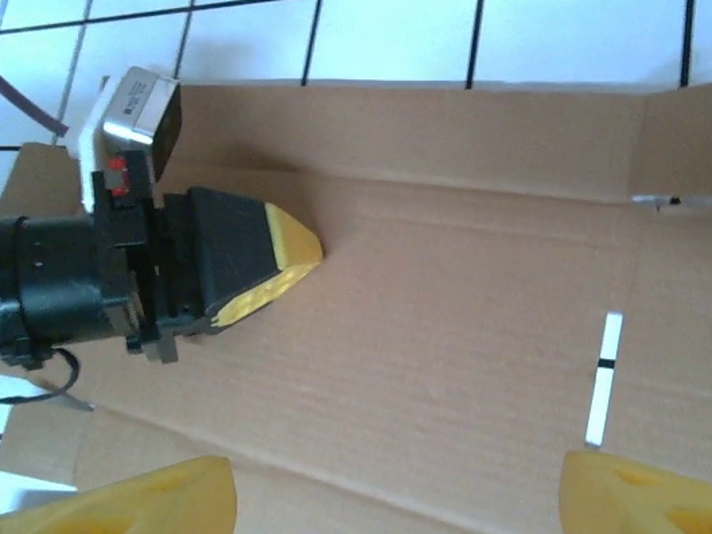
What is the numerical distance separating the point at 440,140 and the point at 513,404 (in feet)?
0.449

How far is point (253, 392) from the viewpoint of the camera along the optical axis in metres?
0.286

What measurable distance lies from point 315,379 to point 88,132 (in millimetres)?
159

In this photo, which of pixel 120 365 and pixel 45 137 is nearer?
pixel 120 365

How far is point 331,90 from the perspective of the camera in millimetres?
310

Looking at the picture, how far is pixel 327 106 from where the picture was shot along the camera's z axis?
0.308 meters

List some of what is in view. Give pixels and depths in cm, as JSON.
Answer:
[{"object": "cardboard", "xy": [466, 336], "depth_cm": 24.8}]

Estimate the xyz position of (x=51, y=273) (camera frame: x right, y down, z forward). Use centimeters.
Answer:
(-12.2, 0.3, 21.9)

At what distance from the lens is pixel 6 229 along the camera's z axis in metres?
0.224

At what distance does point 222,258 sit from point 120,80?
102mm

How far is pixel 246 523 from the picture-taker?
0.888 ft

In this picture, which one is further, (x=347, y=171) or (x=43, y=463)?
(x=43, y=463)

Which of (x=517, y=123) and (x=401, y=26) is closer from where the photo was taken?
(x=517, y=123)

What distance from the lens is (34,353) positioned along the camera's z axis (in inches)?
8.92

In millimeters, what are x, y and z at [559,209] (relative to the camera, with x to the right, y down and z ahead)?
(95, -27, 245)

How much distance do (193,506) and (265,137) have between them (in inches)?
10.62

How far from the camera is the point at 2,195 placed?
0.384 metres

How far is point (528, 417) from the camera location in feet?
0.752
